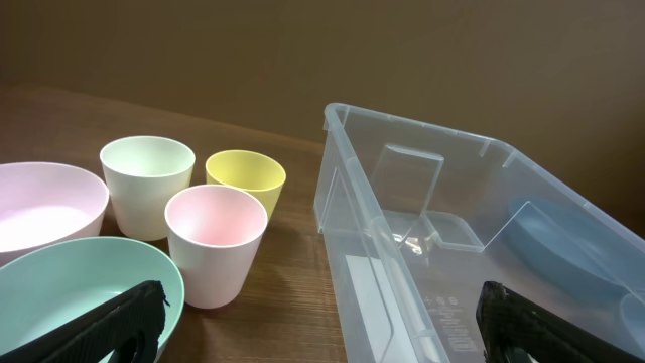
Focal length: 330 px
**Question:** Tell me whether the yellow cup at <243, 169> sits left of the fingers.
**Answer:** Yes

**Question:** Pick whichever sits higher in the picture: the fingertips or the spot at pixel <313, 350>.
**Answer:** The fingertips

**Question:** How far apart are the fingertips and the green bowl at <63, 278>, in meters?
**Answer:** 0.240 m

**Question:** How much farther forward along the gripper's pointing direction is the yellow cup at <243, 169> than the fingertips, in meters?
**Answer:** 0.247 m

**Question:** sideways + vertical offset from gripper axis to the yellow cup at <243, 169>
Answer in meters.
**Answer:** Left: 0.085 m; down: 0.069 m

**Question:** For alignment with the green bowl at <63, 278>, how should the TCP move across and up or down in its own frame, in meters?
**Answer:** Left: 0.190 m; down: 0.096 m

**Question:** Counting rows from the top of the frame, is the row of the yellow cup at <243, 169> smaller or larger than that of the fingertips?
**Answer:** Smaller

